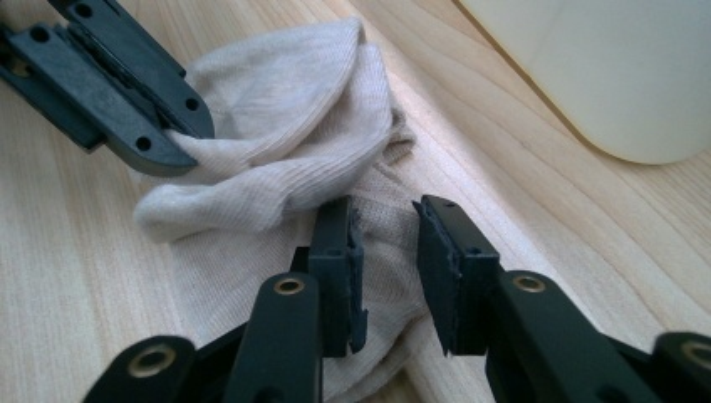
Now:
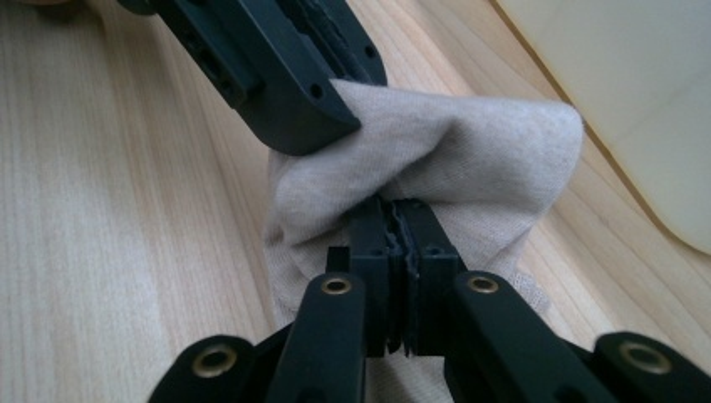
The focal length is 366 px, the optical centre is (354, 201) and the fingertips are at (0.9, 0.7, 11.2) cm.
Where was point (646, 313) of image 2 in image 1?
[568, 227]
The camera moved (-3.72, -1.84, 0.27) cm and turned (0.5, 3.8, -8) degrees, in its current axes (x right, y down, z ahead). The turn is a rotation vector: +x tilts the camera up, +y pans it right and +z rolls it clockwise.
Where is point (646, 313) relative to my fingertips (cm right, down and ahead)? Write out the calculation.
Same point in image 1: (568, 227)
Lens distortion: small
Without the rotation = (568, 227) rotated by (-0.5, -3.8, 8) degrees = (531, 256)
Parallax in x = 531 - 646 = -115 px
Pixels from centre = 531 - 354 = 177 px
Depth = (focal length · move right - pixels from centre · move ahead) / parallax = (366 · (-3.72) - 177 · 0.27) / (-115) = (-1361.52 - 47.79) / (-115) = -1409.31 / (-115) = 12.3 cm
Right of the camera = (x - centre x) · depth / focal length = (646 - 354) · 12.3 / 366 = 9.8 cm
Down from the camera = (y - centre y) · depth / focal length = (313 - 201) · 12.3 / 366 = 3.8 cm
Offset = (right, down, depth) - fingertips = (9.8, 3.8, 12.3) - (0.9, 0.7, 11.2) = (8.9, 3.1, 1.1) cm
Between the fingers? no
